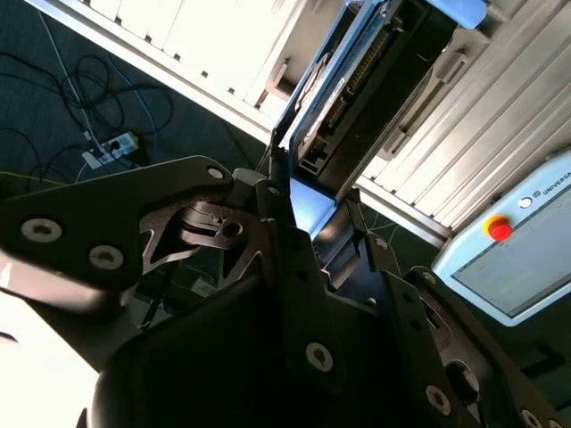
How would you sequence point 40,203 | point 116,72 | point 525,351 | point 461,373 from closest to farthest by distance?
point 40,203 < point 461,373 < point 116,72 < point 525,351

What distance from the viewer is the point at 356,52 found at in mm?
125

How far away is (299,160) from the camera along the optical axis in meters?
0.135

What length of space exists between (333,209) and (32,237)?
9.7cm

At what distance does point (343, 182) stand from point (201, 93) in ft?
1.278

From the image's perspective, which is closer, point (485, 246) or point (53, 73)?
point (485, 246)

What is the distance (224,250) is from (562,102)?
0.543m

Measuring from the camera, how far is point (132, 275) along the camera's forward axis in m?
0.067

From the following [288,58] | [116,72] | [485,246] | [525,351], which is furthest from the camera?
[525,351]

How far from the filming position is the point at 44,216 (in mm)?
69

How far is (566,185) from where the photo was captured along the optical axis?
48.0 cm

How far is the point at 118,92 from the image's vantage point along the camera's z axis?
1267mm

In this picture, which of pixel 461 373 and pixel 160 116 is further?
pixel 160 116

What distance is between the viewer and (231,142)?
4.451 feet

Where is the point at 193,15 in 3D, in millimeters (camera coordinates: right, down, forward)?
(-110, -238, 424)

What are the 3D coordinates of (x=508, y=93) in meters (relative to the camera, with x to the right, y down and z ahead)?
(0.294, -0.156, 0.456)

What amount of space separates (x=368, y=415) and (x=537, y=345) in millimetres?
2368

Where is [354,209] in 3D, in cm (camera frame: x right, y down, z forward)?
(2.8, -0.1, 13.9)

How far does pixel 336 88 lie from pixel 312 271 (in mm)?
74

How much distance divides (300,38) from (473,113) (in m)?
0.251

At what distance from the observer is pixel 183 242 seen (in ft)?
0.348

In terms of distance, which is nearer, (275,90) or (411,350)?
(411,350)

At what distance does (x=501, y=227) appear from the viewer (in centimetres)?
49.7
